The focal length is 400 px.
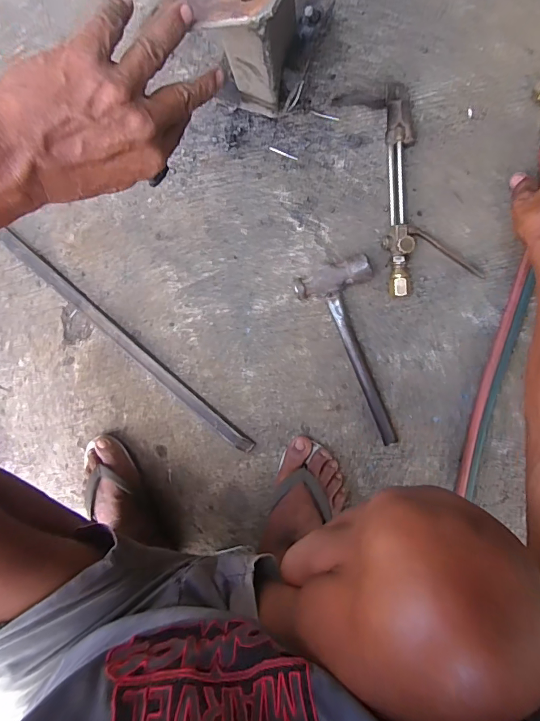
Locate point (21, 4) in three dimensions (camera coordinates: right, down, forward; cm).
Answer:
(-36.7, -52.7, 59.1)

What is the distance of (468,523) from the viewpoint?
0.731ft

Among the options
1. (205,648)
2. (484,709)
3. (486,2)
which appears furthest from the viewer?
(486,2)

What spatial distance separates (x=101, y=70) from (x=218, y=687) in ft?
1.221

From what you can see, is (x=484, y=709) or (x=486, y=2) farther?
(x=486, y=2)

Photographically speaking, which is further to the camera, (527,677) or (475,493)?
(475,493)

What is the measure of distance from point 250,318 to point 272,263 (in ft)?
0.282

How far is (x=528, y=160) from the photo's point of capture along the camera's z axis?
511 mm

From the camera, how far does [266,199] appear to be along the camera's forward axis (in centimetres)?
56.7

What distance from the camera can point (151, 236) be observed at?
0.598 meters

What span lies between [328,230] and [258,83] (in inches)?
7.63

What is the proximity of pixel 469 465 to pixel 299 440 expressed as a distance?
24.2 cm

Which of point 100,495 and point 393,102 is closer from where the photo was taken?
point 393,102

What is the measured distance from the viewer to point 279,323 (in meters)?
0.590

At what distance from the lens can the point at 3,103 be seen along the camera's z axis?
0.719 ft

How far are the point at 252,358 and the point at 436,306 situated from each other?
0.271 meters

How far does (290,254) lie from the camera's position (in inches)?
22.53

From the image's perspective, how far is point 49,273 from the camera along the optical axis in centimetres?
61.4

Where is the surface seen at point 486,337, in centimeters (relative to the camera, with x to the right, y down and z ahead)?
(29.8, -3.2, 55.0)

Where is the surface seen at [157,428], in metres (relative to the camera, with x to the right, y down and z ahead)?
(-0.178, 0.108, 0.634)

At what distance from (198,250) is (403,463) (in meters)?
0.436

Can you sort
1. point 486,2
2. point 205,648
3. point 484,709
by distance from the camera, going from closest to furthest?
point 484,709 → point 205,648 → point 486,2

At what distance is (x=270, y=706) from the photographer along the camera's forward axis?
235mm
